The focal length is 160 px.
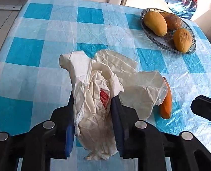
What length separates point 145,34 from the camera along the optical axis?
0.311 m

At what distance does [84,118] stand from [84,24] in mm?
229

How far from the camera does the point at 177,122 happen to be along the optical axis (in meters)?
0.220

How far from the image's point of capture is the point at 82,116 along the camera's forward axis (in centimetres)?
10.3

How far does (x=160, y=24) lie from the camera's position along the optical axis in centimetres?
30.0

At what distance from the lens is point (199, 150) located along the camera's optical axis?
0.061 meters

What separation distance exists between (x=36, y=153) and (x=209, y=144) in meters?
0.263

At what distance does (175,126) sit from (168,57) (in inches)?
5.58

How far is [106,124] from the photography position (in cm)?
10.6

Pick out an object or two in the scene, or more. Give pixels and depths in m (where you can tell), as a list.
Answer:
- checked tablecloth (33,49): 0.224 m
- peel (166,102)
- crumpled white plastic bag (93,84)

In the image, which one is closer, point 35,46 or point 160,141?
point 160,141

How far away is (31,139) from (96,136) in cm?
4.8

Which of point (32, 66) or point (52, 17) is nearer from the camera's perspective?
point (32, 66)

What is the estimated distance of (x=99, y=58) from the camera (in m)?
0.148

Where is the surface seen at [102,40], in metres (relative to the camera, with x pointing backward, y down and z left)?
(-0.271, -0.081, 0.005)

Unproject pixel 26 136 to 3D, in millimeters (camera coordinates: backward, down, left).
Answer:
(-68, 28, 39)

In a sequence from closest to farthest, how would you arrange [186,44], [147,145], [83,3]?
[147,145], [186,44], [83,3]

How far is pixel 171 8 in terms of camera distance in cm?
82.1
